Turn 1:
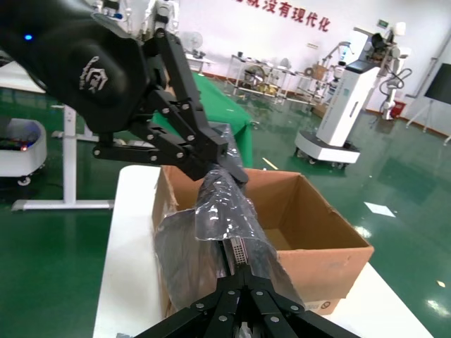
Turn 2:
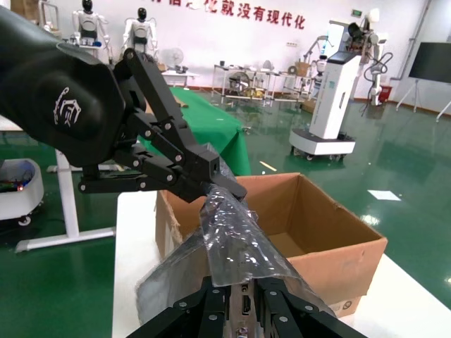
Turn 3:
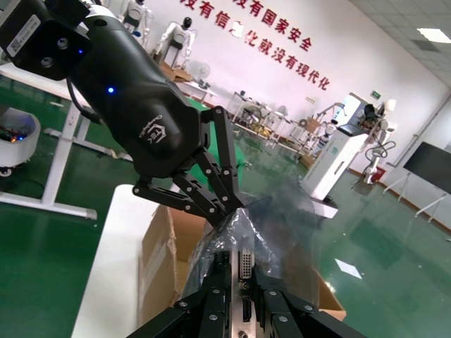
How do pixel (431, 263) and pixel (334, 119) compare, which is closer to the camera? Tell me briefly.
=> pixel (431, 263)
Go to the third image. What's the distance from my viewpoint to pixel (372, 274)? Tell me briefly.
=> 2.83 metres or so.
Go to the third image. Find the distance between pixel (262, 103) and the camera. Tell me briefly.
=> Roughly 6.19 metres.
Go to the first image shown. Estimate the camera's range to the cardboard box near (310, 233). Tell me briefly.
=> About 0.58 metres from the camera.
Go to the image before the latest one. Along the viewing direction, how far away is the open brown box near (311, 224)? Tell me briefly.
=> Somewhere near 0.58 metres.
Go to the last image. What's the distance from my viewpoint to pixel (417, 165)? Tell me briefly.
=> Roughly 6.63 metres from the viewpoint.
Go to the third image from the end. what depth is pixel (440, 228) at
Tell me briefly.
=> Maybe 2.59 metres.
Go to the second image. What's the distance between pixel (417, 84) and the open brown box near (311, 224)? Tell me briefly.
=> About 7.60 metres, straight-line.
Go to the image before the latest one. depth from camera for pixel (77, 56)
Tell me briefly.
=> About 0.19 metres.
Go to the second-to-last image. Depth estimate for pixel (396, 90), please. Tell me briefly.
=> Maybe 6.89 metres.
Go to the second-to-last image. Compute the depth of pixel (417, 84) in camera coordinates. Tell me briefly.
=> 6.45 metres from the camera.
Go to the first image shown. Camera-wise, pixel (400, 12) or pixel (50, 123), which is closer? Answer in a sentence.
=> Pixel (50, 123) is closer to the camera.
